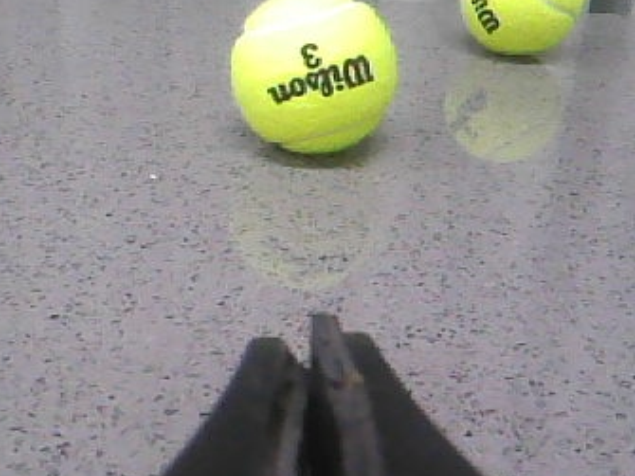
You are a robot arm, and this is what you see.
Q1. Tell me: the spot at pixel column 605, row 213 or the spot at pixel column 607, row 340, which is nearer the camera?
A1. The spot at pixel column 607, row 340.

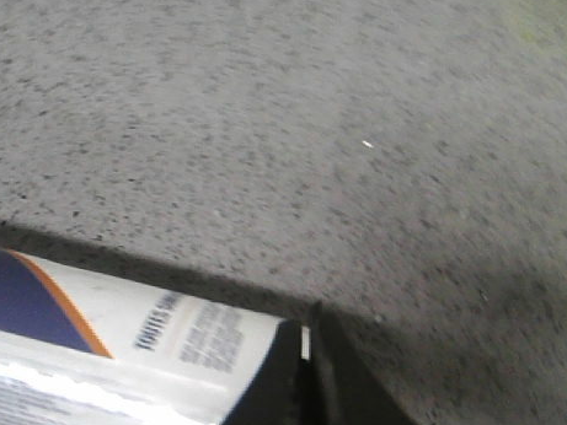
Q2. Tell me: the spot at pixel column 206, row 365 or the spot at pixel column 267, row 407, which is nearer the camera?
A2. The spot at pixel column 267, row 407.

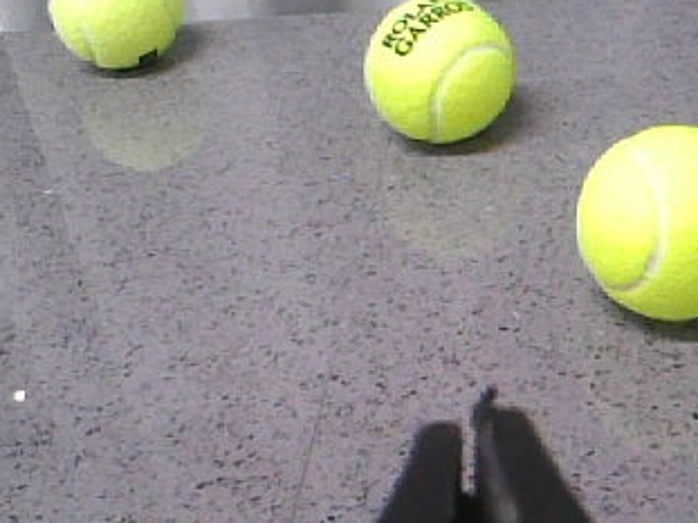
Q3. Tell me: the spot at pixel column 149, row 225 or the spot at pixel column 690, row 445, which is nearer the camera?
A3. The spot at pixel column 690, row 445.

